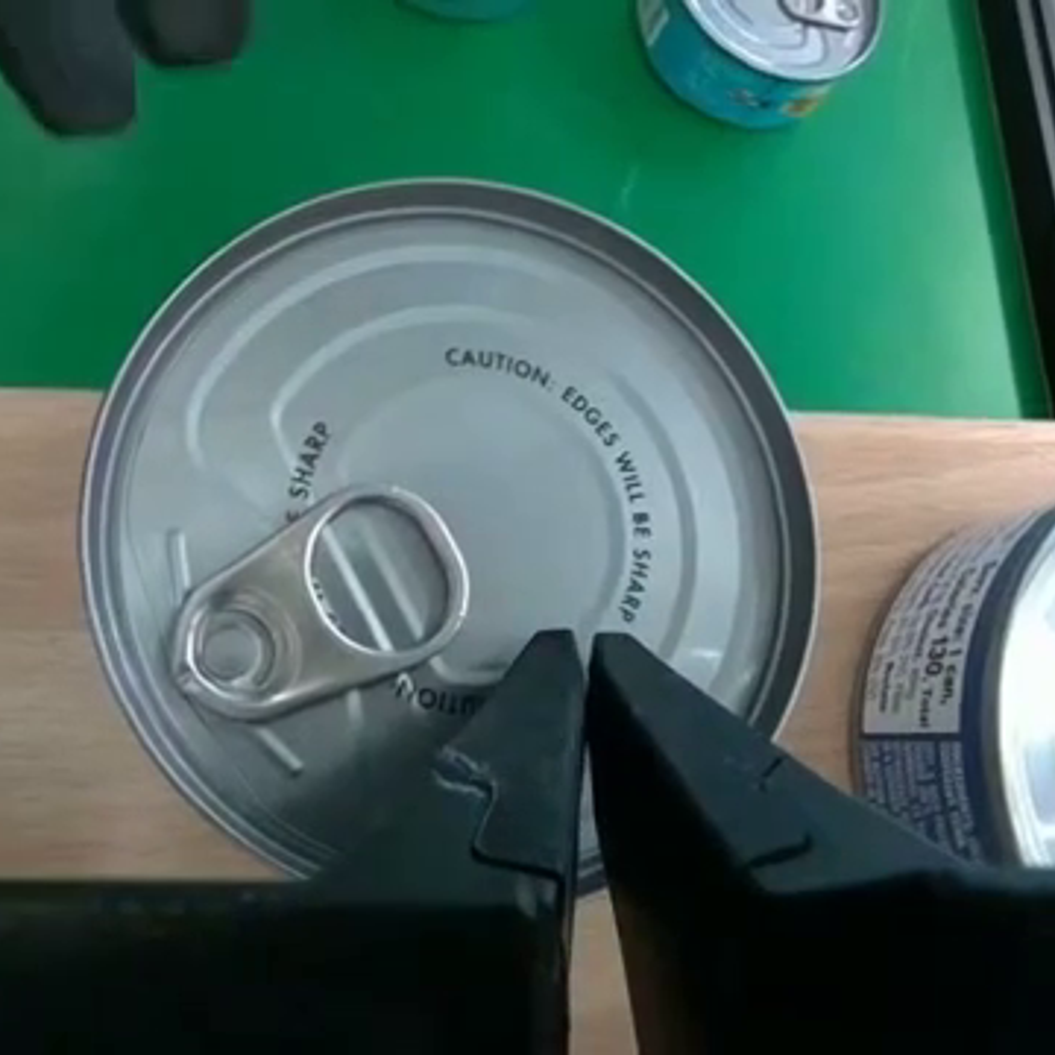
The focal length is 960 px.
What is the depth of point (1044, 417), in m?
0.36
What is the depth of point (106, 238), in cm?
28.4
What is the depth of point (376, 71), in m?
0.32
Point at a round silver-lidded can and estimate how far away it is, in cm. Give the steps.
Position in the image: (438, 341)
Endpoints: (87, 604), (774, 396)
Apparent size = √((774 − 87)² + (604 − 396)²) = 718 px
Real size ≈ 8.8 cm
Distance from the camera = focal length × real size / apparent size = 960 × 8.8 / 718 = 11.8 cm
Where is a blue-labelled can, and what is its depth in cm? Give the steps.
Position in the image: (751, 57)
Endpoints: (654, 64), (857, 64)
Apparent size = 857 − 654 = 203 px
Real size ≈ 7.2 cm
Distance from the camera = focal length × real size / apparent size = 960 × 7.2 / 203 = 34.0 cm
